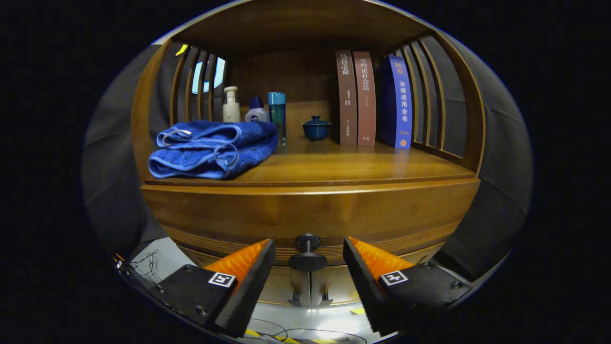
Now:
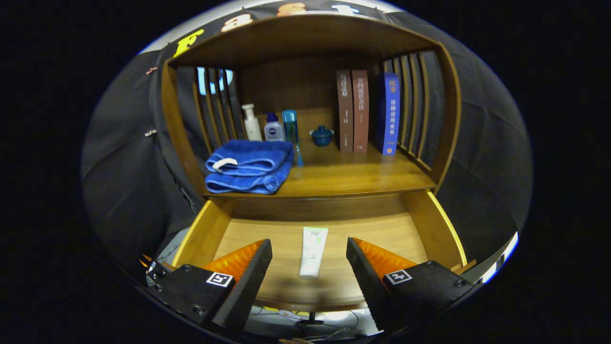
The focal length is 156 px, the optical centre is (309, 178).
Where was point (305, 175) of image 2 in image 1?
[288, 161]
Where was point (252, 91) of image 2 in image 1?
[242, 81]
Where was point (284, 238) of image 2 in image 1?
hidden
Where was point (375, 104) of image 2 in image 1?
[380, 94]
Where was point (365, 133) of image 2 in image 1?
[372, 119]
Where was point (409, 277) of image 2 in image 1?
on the gripper
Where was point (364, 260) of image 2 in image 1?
on the gripper
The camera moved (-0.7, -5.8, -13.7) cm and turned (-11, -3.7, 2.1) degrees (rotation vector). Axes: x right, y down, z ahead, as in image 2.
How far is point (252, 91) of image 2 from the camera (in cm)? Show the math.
Match in image 1: (242, 81)
Lens distortion: too large to triangulate
Estimated depth ≈ 45.7 cm
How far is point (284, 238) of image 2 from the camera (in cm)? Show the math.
Match in image 1: hidden, so can't triangulate
Estimated depth ≈ 33.1 cm
